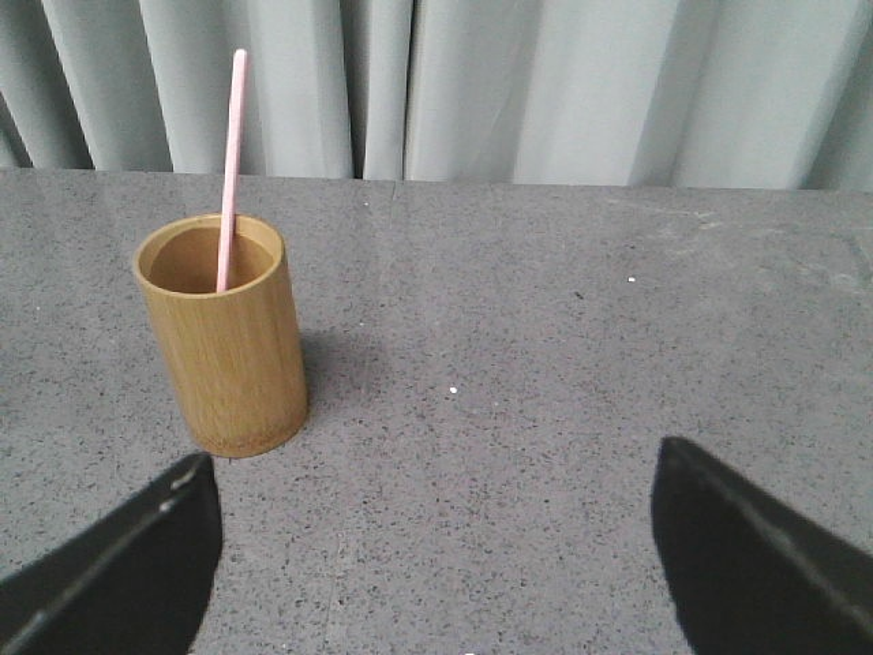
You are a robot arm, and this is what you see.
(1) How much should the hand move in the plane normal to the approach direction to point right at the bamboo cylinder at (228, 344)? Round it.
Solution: Move 11 centimeters left and 7 centimeters down.
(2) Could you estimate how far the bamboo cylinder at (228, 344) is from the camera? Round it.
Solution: Depth: 36 centimeters.
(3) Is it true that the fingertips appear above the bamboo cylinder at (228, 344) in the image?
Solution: No.
